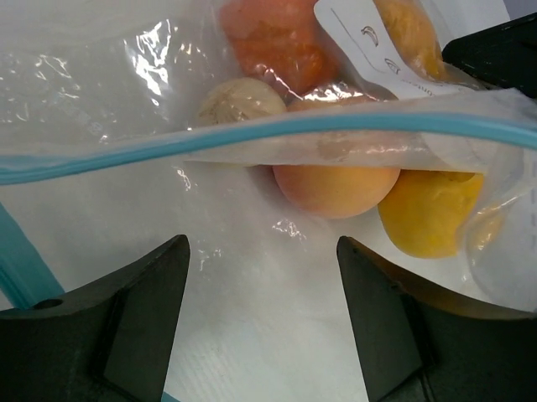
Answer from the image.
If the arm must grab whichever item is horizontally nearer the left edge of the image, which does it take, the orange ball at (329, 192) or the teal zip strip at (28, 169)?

the teal zip strip

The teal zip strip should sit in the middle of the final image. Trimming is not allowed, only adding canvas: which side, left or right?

left

